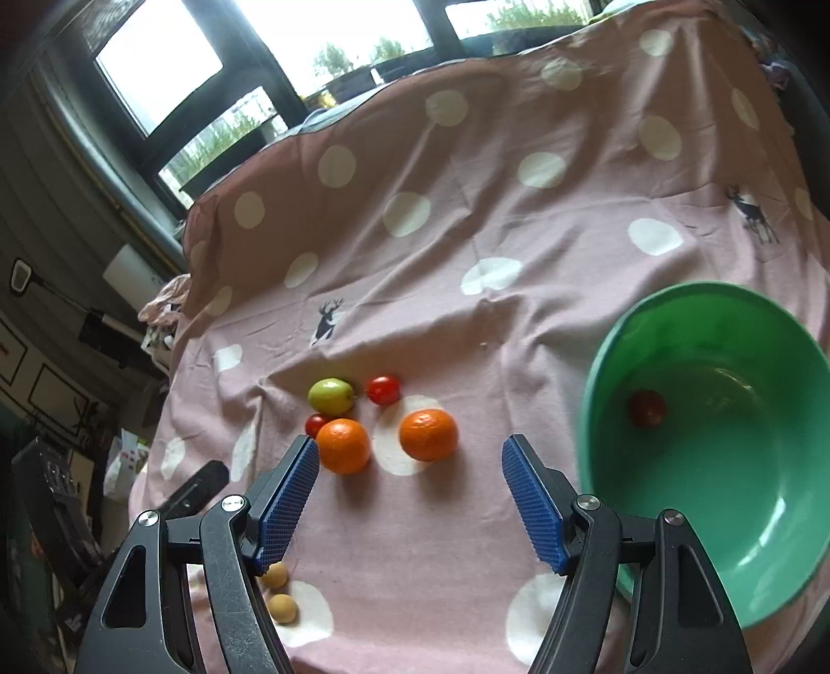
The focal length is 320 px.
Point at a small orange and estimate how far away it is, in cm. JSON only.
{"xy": [428, 434], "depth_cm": 21.1}
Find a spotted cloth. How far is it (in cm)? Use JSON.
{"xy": [462, 235], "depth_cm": 36.0}
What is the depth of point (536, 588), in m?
0.142
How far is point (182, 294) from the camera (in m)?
0.619
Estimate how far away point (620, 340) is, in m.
0.155
